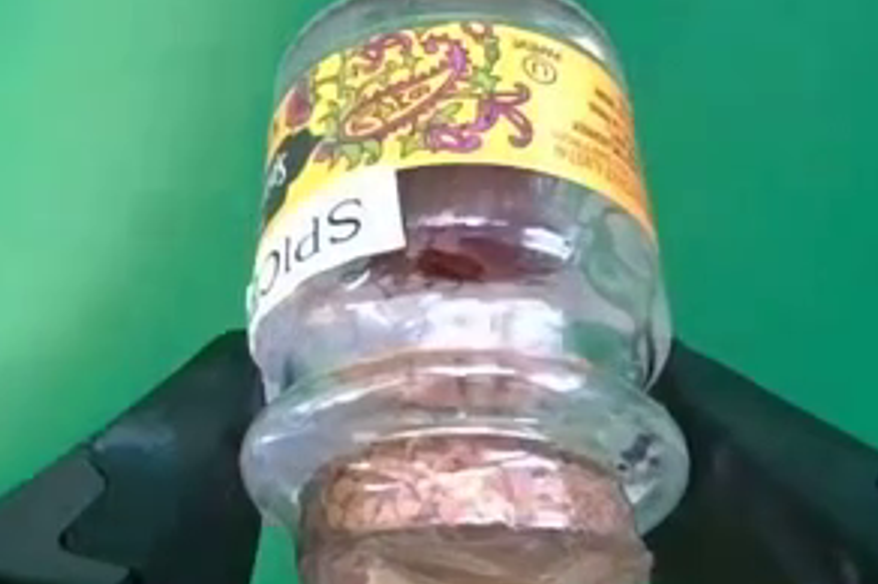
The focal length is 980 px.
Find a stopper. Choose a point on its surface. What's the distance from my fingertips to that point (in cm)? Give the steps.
Where the fingertips would meet: at (420, 382), depth ≈ 11.0 cm
Stopper: at (467, 531), depth ≈ 7.2 cm
Ahead = object depth - fingertip depth = 7.2 - 11.0 = -3.8 cm
Right of the fingertips ≈ 0.0 cm
Down from the fingertips ≈ 0.4 cm
Distance = √(ahead² + right² + down²) = √((-3.8)² + 0.0² + 0.4²) = 3.8 cm
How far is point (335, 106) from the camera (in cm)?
9.5
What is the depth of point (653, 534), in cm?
8.8
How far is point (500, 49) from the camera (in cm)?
9.4
